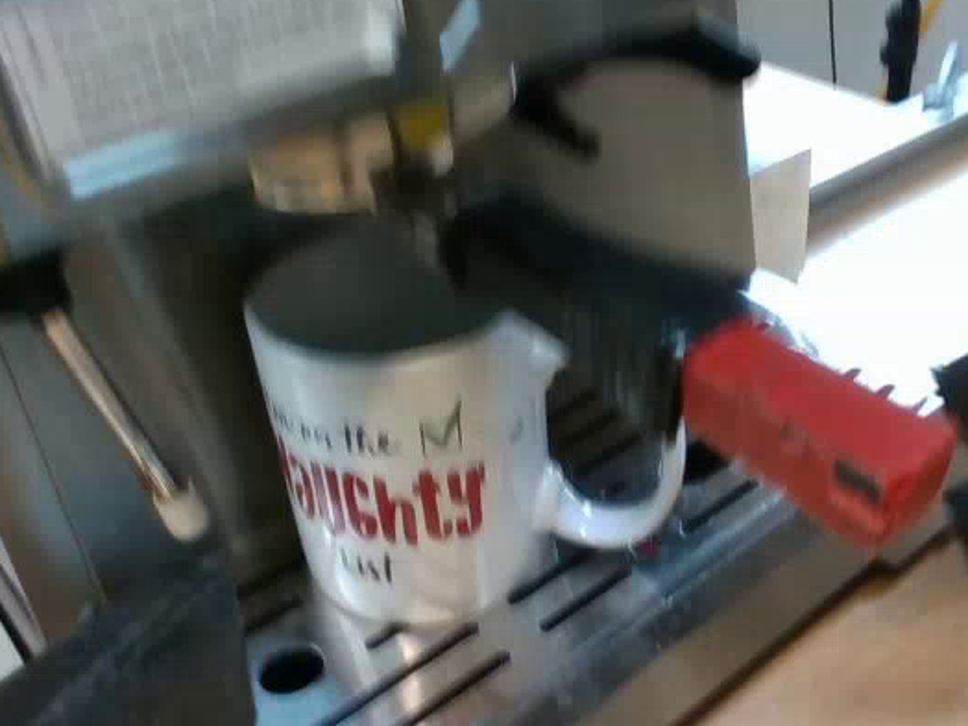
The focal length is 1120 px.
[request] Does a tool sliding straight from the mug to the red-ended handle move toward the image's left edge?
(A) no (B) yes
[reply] (A) no
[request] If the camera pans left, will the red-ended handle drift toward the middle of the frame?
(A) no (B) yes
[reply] (A) no
